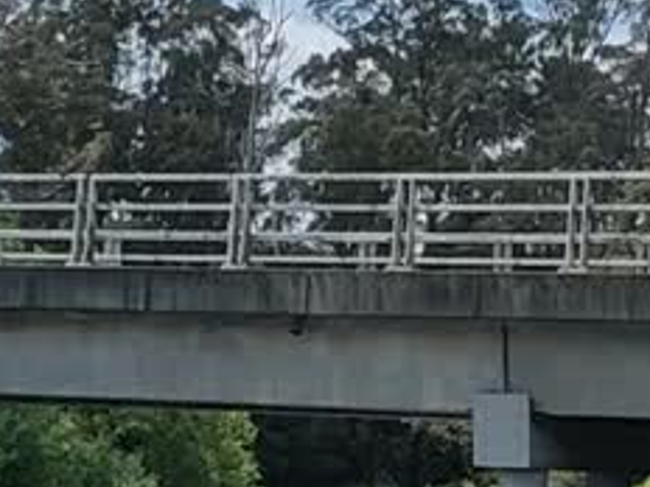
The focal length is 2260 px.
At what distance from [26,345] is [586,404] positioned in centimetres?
706

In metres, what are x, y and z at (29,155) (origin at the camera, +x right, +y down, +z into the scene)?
(-9.10, -2.72, 69.45)

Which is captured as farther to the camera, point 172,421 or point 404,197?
point 172,421

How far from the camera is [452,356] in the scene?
25393 millimetres

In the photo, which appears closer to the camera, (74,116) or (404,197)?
(404,197)

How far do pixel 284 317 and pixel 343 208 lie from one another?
212cm

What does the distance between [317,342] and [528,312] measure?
9.16 ft

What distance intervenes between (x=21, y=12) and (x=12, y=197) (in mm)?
4701

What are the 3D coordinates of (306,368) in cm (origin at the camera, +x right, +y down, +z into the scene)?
(-21, 144, 2600)

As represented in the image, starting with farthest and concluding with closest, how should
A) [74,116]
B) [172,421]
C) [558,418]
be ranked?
1. [74,116]
2. [172,421]
3. [558,418]

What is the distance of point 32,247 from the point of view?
43.5m

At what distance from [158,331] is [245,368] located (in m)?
1.22

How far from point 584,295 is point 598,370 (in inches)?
39.6

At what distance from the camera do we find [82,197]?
27619 mm

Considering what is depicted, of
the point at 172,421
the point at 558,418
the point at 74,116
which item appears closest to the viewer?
the point at 558,418

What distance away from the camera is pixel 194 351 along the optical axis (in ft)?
87.3

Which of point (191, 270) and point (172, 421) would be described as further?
point (172, 421)

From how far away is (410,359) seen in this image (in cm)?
2560

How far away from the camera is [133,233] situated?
28.1m

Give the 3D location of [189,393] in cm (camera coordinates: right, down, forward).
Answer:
(-161, 177, 2663)

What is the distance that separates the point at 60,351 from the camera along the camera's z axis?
2727 centimetres

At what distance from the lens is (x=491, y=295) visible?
2460 cm

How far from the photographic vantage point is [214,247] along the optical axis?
150 feet
